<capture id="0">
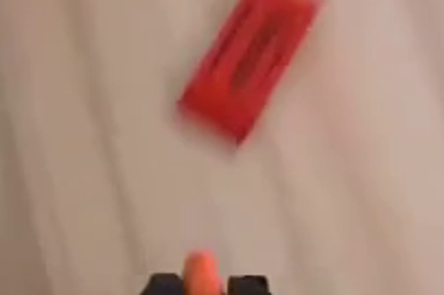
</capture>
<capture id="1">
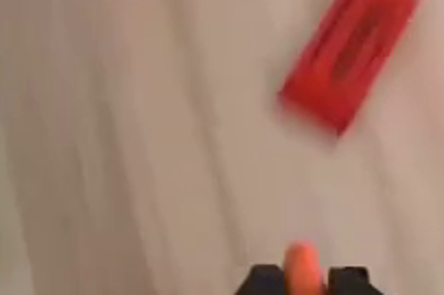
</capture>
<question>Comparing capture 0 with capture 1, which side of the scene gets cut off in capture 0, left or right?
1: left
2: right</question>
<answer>1</answer>
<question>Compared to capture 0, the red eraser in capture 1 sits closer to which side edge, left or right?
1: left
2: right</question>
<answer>2</answer>
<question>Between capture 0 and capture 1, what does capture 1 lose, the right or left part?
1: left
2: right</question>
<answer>2</answer>
